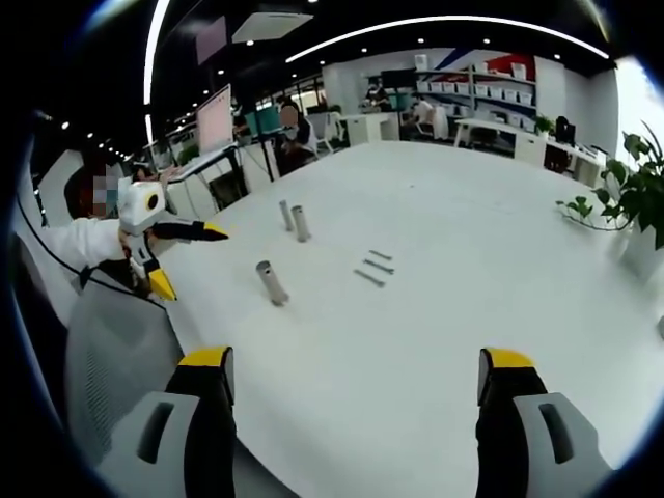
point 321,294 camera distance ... 1.0 feet
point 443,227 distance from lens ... 1.2 feet
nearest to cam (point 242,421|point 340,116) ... Point 242,421
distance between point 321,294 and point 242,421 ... 0.6 feet
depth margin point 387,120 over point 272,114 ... 5.8 feet
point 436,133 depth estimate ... 10.9 feet
